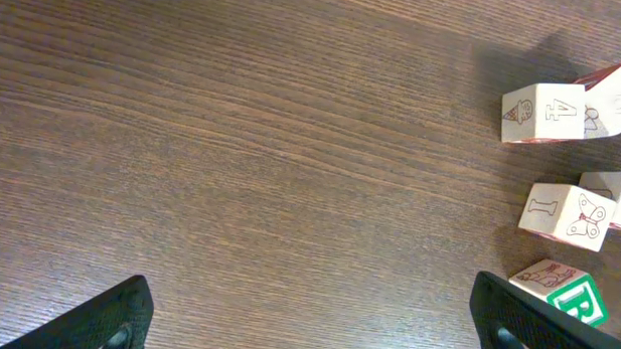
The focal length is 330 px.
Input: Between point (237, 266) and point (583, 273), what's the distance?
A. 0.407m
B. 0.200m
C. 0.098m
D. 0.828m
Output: B
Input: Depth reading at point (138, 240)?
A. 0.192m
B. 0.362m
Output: A
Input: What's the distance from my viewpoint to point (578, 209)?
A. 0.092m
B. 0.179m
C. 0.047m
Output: B
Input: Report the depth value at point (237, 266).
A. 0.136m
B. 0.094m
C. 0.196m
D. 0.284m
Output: C
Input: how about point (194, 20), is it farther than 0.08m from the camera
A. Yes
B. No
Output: A
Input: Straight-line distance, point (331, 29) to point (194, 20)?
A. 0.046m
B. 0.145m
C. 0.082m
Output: C
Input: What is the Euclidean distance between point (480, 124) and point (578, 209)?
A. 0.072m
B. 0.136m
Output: A
